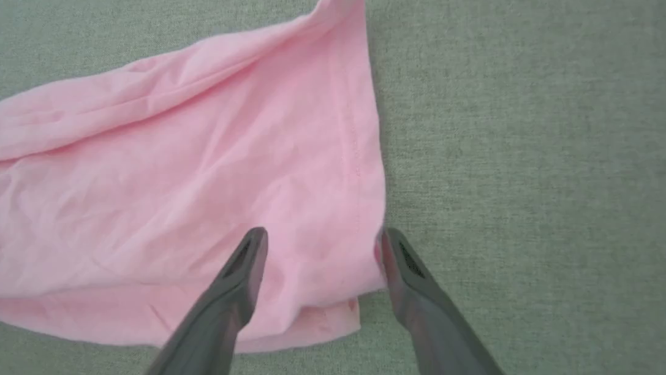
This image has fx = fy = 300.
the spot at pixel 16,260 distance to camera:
15 cm
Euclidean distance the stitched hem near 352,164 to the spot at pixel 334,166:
1 cm
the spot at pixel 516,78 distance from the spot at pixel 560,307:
10 cm
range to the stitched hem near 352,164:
13 cm
